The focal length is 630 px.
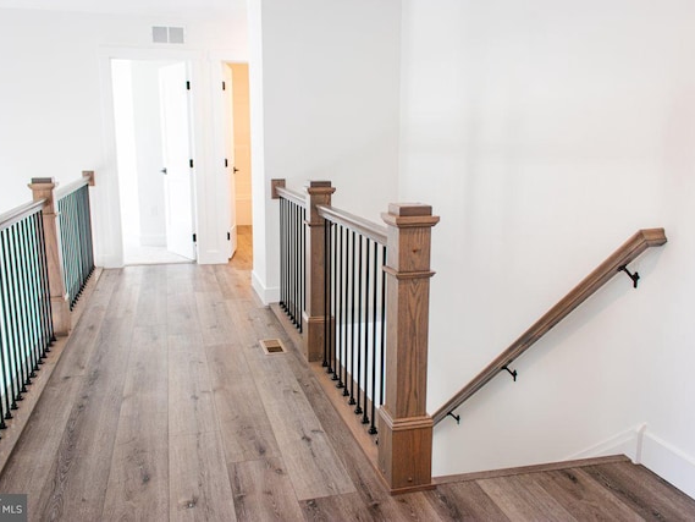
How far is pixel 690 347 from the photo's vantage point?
8.23ft

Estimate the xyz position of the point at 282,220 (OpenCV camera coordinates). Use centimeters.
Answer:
(-48, -30, 473)

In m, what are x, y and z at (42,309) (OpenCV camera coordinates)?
(-1.89, 0.30, 3.87)

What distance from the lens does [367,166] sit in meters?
5.21

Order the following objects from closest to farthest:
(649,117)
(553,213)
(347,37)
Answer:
1. (649,117)
2. (553,213)
3. (347,37)

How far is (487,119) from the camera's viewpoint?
3987 millimetres

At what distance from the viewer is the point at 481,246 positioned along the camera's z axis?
4.11m

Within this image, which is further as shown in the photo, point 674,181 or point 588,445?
point 588,445

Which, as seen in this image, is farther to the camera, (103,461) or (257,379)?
(257,379)

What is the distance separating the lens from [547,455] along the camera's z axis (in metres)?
3.41

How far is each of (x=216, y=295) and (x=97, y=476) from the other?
2.93 meters

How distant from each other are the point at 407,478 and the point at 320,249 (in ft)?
5.28

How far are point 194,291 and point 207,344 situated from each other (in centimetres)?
147

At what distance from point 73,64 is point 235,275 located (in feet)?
8.35

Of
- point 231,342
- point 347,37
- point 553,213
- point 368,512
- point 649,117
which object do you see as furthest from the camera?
point 347,37

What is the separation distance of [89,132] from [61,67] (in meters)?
0.64

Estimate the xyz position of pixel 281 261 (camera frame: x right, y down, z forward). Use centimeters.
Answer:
(-50, 0, 479)

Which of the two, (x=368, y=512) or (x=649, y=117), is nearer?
(x=368, y=512)

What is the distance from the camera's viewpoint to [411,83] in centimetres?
502

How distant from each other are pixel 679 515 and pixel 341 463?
1239 mm

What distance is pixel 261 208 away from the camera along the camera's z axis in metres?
5.05

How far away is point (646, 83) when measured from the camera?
8.93 ft

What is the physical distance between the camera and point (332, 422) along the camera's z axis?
9.60ft
